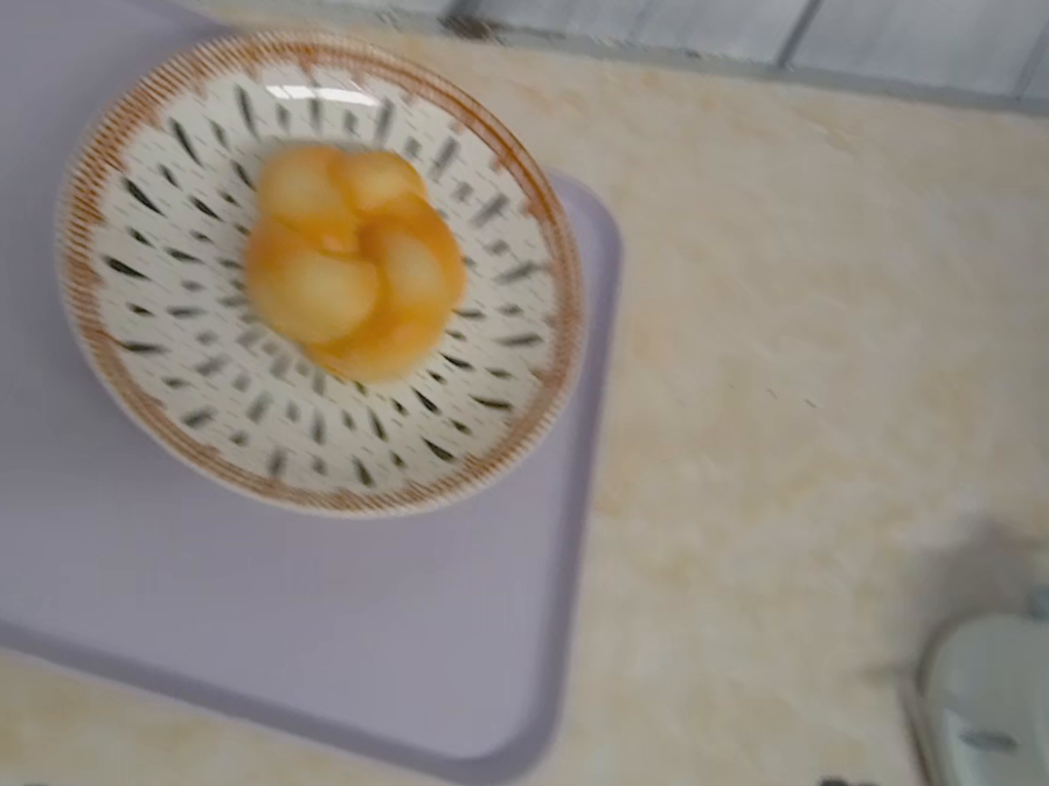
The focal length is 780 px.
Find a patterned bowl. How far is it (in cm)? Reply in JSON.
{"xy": [299, 437], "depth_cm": 29.6}
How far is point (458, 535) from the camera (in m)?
0.306
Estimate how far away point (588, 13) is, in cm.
44.1
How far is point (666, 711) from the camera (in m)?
0.307
